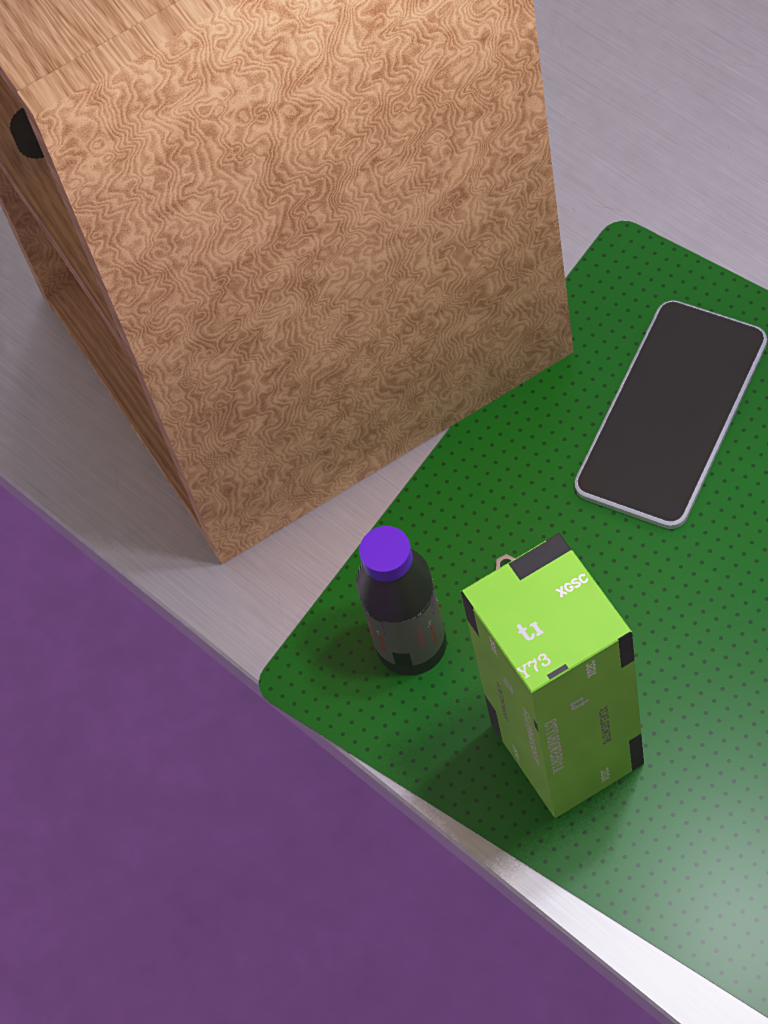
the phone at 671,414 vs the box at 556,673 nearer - the box
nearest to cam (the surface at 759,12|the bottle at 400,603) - the bottle at 400,603
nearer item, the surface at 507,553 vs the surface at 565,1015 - the surface at 507,553
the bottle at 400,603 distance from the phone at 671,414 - 0.26 metres
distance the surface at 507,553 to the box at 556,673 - 0.26 metres
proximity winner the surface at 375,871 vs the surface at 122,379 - the surface at 122,379
